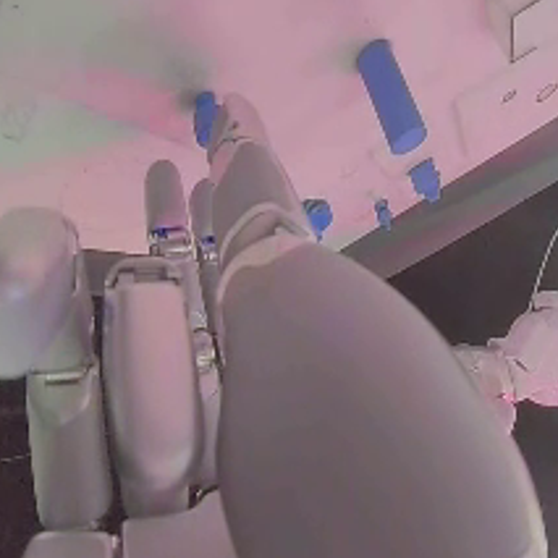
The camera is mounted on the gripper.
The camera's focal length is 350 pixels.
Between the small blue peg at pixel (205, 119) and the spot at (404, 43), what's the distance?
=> 10.0 cm
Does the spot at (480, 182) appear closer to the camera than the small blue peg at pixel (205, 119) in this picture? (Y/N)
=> N
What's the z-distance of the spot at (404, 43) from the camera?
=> 14.9 cm
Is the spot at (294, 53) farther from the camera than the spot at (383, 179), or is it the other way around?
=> the spot at (383, 179)
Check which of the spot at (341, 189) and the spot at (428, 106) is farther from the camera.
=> the spot at (341, 189)
